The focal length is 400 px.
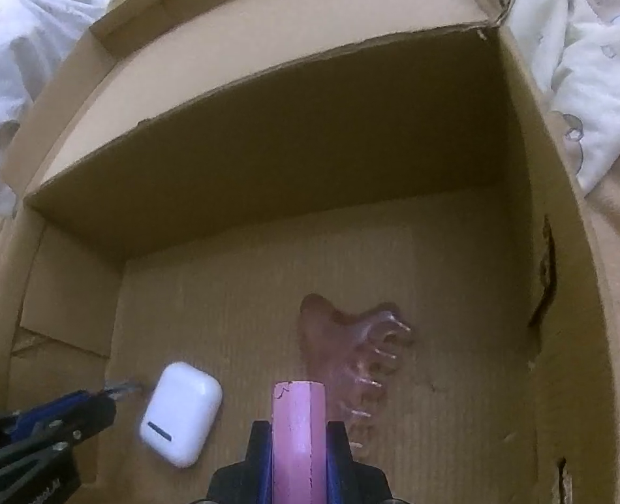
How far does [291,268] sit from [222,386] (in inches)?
3.07

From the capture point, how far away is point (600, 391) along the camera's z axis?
7.1 cm

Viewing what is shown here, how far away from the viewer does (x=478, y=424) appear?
15.4cm

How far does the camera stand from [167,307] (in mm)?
259

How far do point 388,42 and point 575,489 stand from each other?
15.7 centimetres

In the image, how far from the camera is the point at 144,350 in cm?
25.1

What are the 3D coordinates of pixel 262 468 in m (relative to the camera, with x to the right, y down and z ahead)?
(-0.011, 0.050, 0.084)

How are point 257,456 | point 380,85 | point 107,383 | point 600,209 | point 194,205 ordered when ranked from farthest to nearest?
1. point 107,383
2. point 194,205
3. point 600,209
4. point 380,85
5. point 257,456

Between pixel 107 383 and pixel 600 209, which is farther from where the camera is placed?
pixel 107 383

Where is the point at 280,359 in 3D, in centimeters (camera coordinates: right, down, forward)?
(-1.6, 5.7, 20.7)

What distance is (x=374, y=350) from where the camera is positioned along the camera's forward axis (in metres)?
0.183

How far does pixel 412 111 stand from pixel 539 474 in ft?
0.531

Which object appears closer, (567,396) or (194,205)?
(567,396)

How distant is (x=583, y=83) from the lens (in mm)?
183

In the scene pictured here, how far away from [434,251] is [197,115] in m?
0.132

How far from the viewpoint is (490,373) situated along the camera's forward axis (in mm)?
162

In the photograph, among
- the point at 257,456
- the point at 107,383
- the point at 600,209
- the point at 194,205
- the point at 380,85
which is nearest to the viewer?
the point at 257,456

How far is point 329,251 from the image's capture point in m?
0.225

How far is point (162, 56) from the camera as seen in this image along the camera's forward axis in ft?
0.776

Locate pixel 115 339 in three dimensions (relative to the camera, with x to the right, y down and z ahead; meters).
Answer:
(-0.145, 0.060, 0.269)

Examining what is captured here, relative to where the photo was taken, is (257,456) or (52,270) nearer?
(257,456)

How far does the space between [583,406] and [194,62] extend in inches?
8.89

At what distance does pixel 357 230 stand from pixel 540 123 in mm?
133
